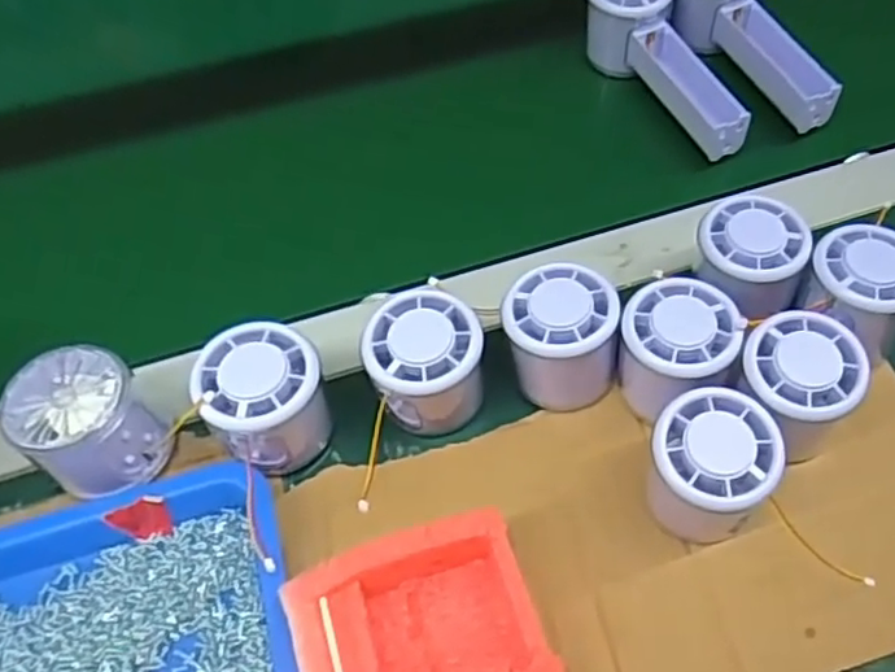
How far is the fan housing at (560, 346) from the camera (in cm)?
41.9
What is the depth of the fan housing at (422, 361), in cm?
41.3
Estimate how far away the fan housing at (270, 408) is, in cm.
40.2
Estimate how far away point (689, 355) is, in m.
0.39
